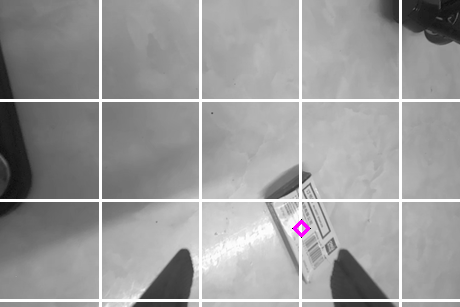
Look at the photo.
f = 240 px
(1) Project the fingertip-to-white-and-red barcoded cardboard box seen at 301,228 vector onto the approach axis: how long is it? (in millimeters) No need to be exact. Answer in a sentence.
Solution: Along the gripper's pointing direction, the white-and-red barcoded cardboard box seen at 301,228 lies ahead of the fingertips by 67 mm.
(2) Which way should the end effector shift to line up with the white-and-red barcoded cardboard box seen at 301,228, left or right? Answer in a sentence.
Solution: To grasp the white-and-red barcoded cardboard box seen at 301,228, the jaws have to slide right.
